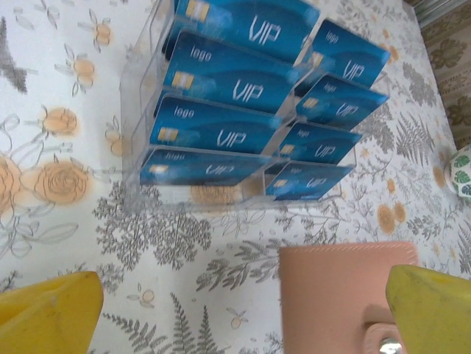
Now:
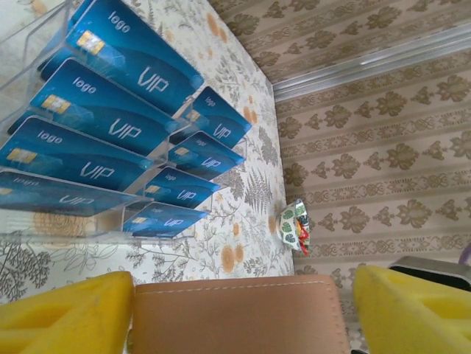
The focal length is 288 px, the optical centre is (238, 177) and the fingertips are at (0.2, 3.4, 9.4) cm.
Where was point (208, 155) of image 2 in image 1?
[341, 101]
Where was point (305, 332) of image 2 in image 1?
out of view
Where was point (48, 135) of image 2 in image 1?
[182, 110]
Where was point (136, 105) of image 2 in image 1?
[252, 62]
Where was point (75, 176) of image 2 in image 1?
[213, 146]
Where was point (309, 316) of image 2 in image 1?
out of view
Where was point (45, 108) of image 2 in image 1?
[175, 86]
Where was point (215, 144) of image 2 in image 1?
[347, 87]
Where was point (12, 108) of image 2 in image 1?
[151, 93]
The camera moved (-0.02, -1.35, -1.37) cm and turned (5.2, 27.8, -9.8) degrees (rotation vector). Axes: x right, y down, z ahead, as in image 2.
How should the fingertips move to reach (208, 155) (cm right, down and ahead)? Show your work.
In image 1: (341, 101)
Lens distortion: small
With the camera's turn undone = (341, 101) rotated by (-5.2, -27.8, 9.8) degrees = (205, 138)
Disparity in y = 138 - 155 = -17 px
Pixels from centre = 138 - 177 = -39 px
Depth = (focal length * move down - pixels from centre * move ahead) / disparity = (288 * (-1.35) - (-39) * (-1.37)) / (-17) = (-388.8 - 53.43) / (-17) = -442.23 / (-17) = 26.0 cm
Right of the camera = (x - centre x) * depth / focal length = (208 - 238) * 26.0 / 288 = -2.7 cm
Down from the camera = (y - centre y) * depth / focal length = (155 - 177) * 26.0 / 288 = -2.0 cm
Offset = (right, down, depth) - fingertips = (-2.7, -2.0, 26.0) - (0.2, 3.4, 9.4) = (-2.9, -5.4, 16.6) cm
Would closing now pinch that exact spot? no
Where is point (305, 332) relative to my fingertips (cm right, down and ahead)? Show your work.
In image 1: out of view, so can't triangulate
Depth by eye: about 8.8 cm
Right of the camera = (x - centre x) * depth / focal length = (305 - 238) * 8.8 / 288 = 2.0 cm
Down from the camera = (y - centre y) * depth / focal length = (332 - 177) * 8.8 / 288 = 4.7 cm
Offset = (right, down, depth) - fingertips = (2.0, 4.7, 8.8) - (0.2, 3.4, 9.4) = (1.8, 1.3, -0.6) cm
Would closing now pinch that exact spot? maybe
